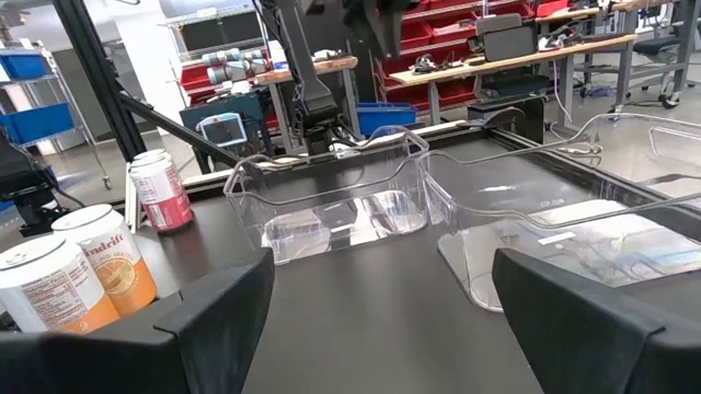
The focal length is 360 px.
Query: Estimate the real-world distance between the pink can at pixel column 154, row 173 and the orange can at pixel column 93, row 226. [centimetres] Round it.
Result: 24 centimetres
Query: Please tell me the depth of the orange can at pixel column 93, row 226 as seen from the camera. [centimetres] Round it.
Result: 36 centimetres
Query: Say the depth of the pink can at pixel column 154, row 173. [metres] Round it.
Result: 0.58 metres
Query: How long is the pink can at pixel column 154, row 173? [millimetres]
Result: 141 millimetres
